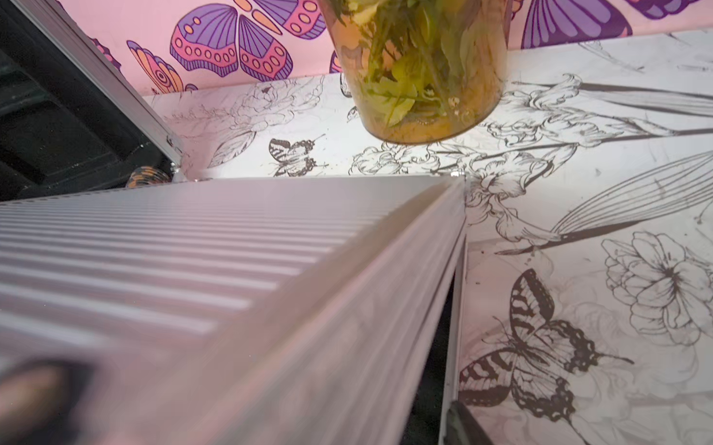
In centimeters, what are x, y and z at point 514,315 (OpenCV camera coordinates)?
(9.3, 5.2, 18.7)

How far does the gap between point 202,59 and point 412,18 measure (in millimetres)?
424

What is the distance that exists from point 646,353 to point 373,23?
0.823 ft

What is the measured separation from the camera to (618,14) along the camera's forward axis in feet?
1.064

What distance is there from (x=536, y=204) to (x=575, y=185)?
0.031 m

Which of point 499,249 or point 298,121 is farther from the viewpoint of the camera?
point 298,121

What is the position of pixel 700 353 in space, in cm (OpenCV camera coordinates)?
(16.8, 6.0, 15.2)

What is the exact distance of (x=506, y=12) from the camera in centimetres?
26.8

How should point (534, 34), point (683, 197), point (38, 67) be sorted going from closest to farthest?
point (683, 197), point (38, 67), point (534, 34)

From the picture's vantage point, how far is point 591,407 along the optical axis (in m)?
0.152

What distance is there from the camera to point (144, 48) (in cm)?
55.5

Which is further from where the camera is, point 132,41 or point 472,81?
point 132,41

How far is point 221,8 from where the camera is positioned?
1.512 ft

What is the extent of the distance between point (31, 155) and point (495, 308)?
0.442 meters

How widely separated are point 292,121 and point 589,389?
35.8cm

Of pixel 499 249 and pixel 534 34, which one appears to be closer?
pixel 499 249

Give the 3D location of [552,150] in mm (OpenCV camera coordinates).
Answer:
(153, -52, 252)

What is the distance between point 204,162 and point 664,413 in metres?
0.438

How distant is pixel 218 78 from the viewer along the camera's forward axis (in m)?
0.551

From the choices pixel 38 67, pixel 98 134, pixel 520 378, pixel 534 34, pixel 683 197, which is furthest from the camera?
pixel 534 34

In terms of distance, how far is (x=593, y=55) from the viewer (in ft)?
0.991

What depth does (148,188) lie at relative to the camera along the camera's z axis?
31.4 cm

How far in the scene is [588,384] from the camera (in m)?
0.158
